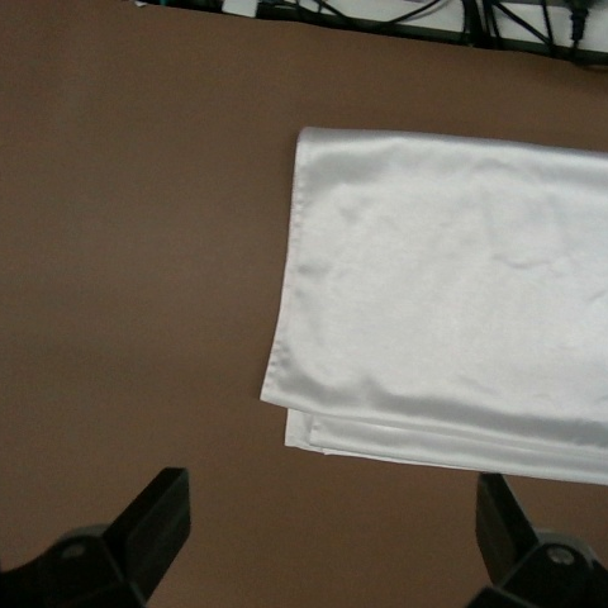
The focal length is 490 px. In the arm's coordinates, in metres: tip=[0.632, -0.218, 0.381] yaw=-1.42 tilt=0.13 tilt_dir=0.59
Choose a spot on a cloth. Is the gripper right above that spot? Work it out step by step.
Cloth: pixel (506, 307)
Going straight down, the gripper lands at: (375, 375)
Offset right in the image ≈ 0.144 m
Offset up in the image ≈ 0.073 m
Image right, in the arm's axes = (cos(yaw), sin(yaw)) = (cos(-1.42), sin(-1.42)) = (0.150, -0.989)
Image up, in the arm's axes = (-sin(yaw), cos(yaw)) = (0.989, 0.150)
Move = offset right * image right + offset up * image up = 0.144 * (0.150, -0.989) + 0.073 * (0.989, 0.150) = (0.094, -0.131) m
Goal = tip + move = (0.632, -0.218) + (0.094, -0.131) = (0.726, -0.349) m
Distance to move = sqrt(0.094^2 + (-0.131)^2) = 0.161 m
Lined up (within 0.02 m)? 0.161 >= 0.02, so no
